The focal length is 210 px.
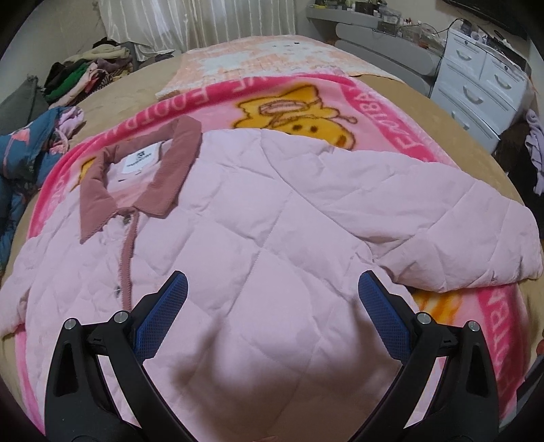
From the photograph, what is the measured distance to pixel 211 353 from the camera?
131 mm

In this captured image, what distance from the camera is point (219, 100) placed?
0.374 m

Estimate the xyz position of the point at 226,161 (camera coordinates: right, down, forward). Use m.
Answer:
(-0.053, -0.065, 0.240)

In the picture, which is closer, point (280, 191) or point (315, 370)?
point (315, 370)

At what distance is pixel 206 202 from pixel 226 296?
101 mm

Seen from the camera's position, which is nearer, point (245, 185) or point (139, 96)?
point (245, 185)

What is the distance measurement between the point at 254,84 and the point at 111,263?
1.318ft

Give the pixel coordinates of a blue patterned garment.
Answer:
[24,153]

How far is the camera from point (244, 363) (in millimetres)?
126

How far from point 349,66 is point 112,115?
2.750 feet

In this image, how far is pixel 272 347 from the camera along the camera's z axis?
0.434 feet

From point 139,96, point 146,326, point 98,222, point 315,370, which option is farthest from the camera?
point 139,96

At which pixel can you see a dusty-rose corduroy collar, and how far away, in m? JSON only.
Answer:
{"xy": [163, 170], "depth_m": 0.240}

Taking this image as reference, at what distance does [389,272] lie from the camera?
0.486 ft

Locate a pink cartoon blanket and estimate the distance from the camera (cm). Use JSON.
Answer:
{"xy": [305, 101], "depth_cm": 36.3}

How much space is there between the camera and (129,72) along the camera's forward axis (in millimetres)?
1370

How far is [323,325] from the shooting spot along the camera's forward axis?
0.137 meters

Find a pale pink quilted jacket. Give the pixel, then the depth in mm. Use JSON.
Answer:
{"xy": [238, 210], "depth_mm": 200}

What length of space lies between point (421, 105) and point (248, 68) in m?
0.519

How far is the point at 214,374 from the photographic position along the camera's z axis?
0.397ft

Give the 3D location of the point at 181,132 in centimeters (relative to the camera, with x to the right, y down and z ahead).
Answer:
(-13.3, -12.3, 27.1)
